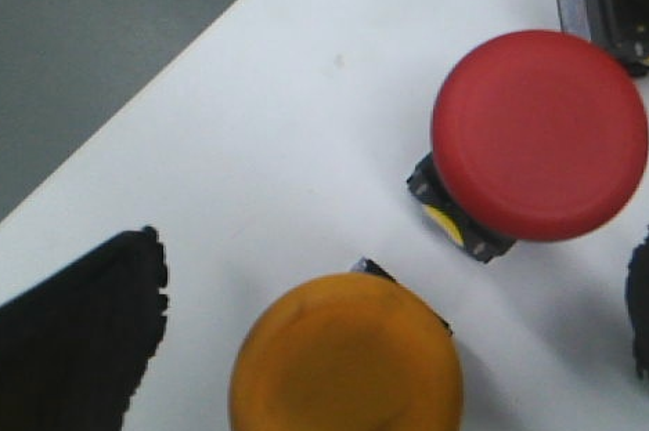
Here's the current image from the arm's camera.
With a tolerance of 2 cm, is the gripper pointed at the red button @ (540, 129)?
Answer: no
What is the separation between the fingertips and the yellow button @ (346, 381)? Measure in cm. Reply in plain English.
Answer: Measured at the fingertips, my distance to the yellow button @ (346, 381) is 1.4 cm.
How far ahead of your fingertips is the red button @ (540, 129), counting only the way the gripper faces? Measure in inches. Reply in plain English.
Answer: The forward offset of the red button @ (540, 129) from the gripper's fingertips along the approach axis is 0.5 in.
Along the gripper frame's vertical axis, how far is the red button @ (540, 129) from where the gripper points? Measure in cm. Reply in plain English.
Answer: The gripper's vertical error to the red button @ (540, 129), expressed in its own frame, is 2.9 cm up.
